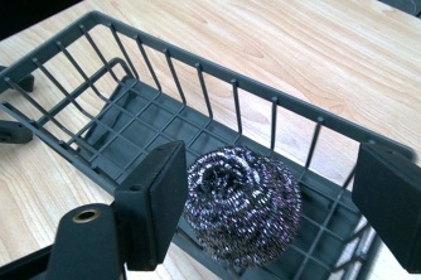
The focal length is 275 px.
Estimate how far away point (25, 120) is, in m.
0.154
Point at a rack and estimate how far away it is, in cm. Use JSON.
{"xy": [132, 119], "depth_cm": 22.5}
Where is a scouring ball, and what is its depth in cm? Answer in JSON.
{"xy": [243, 203], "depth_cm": 11.9}
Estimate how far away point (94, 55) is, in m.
0.329
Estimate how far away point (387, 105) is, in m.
0.264
